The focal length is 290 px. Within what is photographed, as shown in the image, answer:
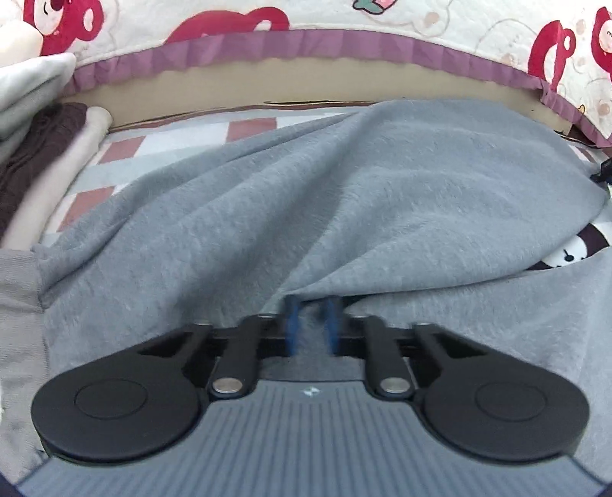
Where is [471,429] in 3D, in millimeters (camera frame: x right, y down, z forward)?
(33, 38, 42)

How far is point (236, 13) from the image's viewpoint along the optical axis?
299 mm

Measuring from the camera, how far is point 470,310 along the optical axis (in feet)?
0.492

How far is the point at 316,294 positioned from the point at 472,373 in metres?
0.095

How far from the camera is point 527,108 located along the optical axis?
1.355ft

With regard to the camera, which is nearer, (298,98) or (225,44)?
(225,44)

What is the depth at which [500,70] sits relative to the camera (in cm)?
36.1

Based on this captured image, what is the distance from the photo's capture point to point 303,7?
0.995ft

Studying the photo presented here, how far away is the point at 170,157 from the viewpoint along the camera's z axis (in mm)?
326

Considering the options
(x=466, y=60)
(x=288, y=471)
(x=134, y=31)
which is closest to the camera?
(x=288, y=471)

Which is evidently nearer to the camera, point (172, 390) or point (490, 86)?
point (172, 390)

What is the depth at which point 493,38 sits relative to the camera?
1.045 feet

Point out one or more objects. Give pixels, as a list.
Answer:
- grey sweatshirt (344, 199)

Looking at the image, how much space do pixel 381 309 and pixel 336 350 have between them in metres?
0.062

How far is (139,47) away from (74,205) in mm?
255

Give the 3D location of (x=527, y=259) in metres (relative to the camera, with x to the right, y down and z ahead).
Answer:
(0.156, 0.012, 0.162)

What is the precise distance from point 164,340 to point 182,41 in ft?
1.394

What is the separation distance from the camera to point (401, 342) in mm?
88
